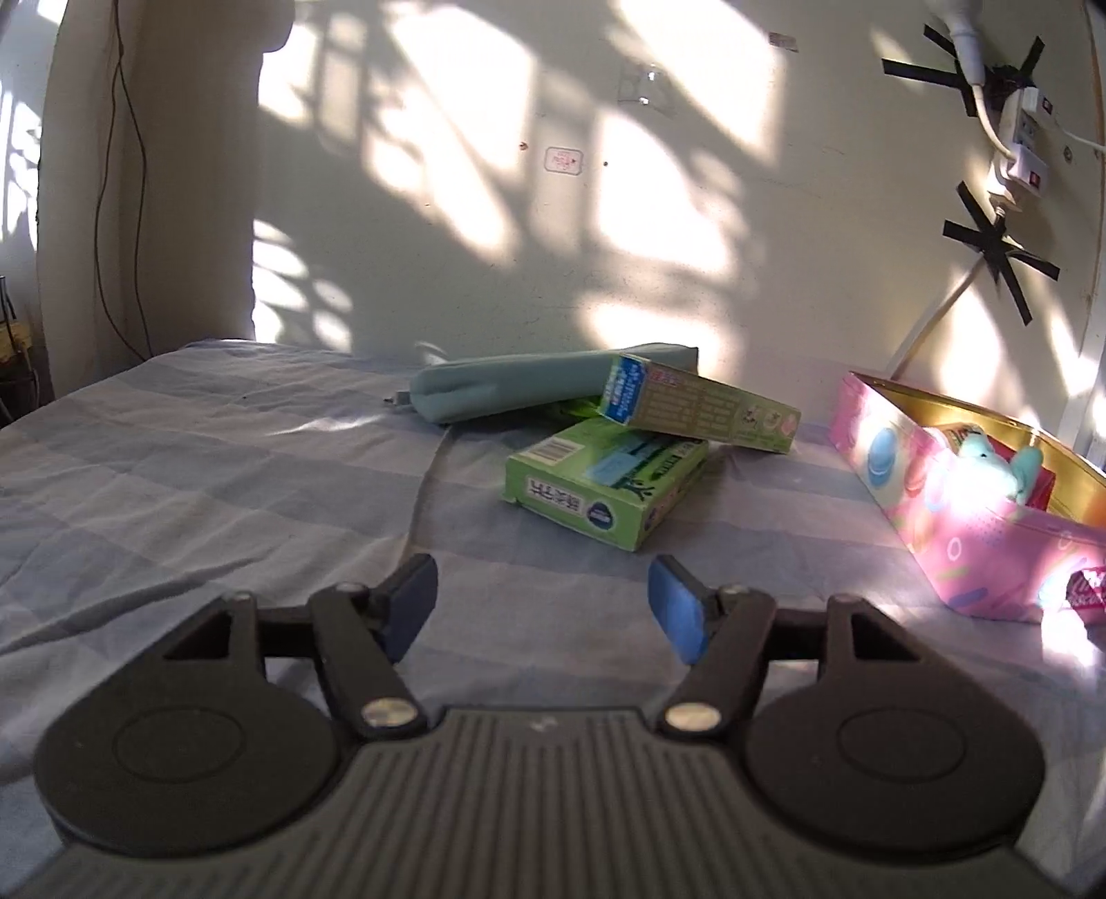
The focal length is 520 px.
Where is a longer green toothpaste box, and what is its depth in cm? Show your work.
Pixel: (699, 411)
Edge pixels: (691, 438), (708, 379)
Size in pixels = sqrt((708 - 691)^2 + (438 - 379)^2) = 61 px
Physical size ≈ 4.0 cm
Distance = focal length * physical size / size in pixels = 520 * 4.0 / 61 = 34.1 cm
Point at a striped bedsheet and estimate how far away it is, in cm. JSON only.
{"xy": [207, 471], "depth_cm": 26.7}
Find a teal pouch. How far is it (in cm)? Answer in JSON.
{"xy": [525, 386], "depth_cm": 34.7}
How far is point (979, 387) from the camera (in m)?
0.459
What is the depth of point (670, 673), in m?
0.180
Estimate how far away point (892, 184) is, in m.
0.387
